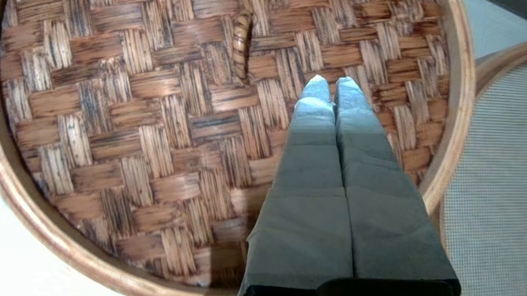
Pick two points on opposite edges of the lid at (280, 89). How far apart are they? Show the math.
Physical span ≈ 24.5 cm
Endpoints: (1, 89), (448, 89)
Span in pixels = 448 - 1 = 447 px
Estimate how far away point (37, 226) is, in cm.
17.3
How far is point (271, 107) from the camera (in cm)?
20.1
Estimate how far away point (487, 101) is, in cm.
30.6
